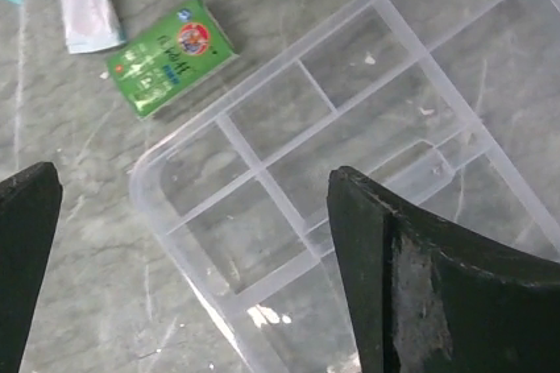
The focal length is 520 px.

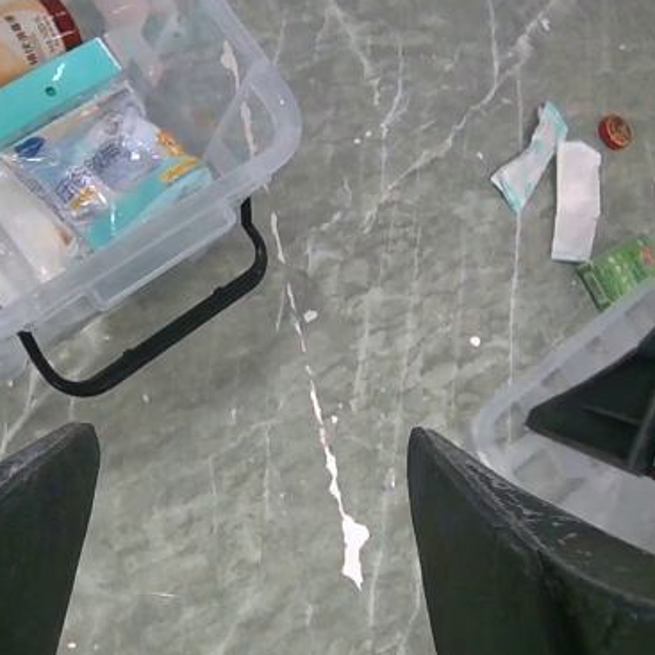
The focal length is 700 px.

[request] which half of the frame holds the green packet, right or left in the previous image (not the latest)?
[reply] left
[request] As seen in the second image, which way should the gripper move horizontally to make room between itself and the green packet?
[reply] left
